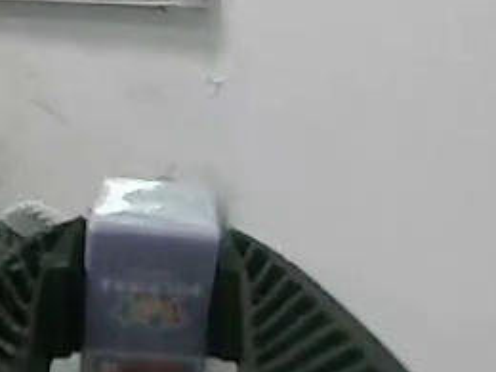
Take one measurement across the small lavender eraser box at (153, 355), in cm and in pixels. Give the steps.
Physical size ≈ 1.7 cm
Endpoints: (82, 351), (205, 358)
Size in pixels = √((205 − 82)² + (358 − 351)²) = 123 px
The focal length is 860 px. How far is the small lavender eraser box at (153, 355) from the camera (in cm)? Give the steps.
Depth = focal length × physical size ÷ size in pixels = 860 × 1.7 ÷ 123 = 11.9 cm
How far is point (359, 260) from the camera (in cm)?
55.2
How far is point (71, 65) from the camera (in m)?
0.808
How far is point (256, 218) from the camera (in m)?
0.622
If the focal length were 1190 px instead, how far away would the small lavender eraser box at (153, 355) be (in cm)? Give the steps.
Depth = focal length × physical size ÷ size in pixels = 1190 × 1.7 ÷ 123 = 16.4 cm
